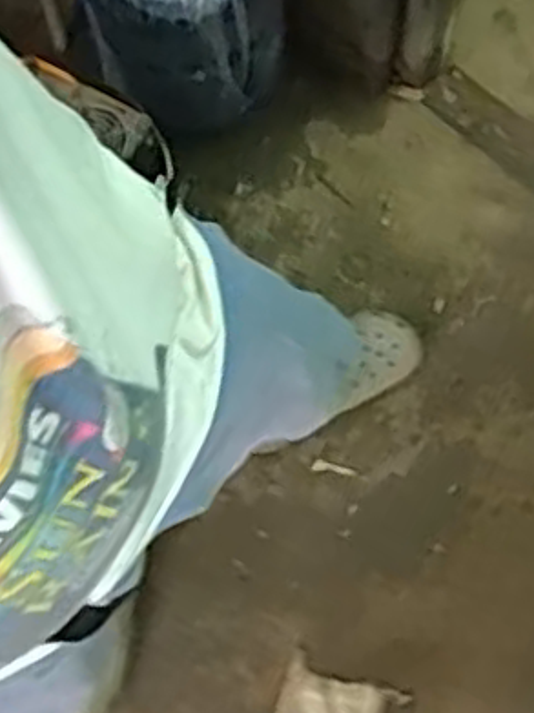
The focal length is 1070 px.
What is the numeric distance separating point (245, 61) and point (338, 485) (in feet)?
1.952

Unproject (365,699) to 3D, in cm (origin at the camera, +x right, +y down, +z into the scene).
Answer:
(12.9, 44.0, 143.5)

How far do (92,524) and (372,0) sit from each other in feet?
3.799

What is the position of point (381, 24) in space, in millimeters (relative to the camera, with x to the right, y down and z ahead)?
(167, -481, 1506)

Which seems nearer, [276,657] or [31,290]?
[31,290]

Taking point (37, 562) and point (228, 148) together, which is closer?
point (37, 562)

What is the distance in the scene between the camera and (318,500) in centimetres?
150.8

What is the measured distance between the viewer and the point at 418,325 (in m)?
1.550

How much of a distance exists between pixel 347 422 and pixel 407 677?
1.112 feet

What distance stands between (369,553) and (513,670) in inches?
9.15

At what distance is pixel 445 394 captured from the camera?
1522 mm

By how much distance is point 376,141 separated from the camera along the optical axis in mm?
1613

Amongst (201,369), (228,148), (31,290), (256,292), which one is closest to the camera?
(31,290)

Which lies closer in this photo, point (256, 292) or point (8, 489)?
point (8, 489)

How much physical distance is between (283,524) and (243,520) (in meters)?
0.056

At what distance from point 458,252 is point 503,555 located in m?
0.431

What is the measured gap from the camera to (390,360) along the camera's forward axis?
1.468 meters

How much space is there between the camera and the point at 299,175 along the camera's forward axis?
1628mm

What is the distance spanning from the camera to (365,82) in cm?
161.9

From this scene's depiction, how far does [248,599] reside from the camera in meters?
1.482

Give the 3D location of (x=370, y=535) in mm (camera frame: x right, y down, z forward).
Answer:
(142, 241, 1485)

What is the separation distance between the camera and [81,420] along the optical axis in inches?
16.87

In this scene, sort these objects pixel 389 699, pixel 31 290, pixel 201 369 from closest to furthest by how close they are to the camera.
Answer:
pixel 31 290 → pixel 201 369 → pixel 389 699
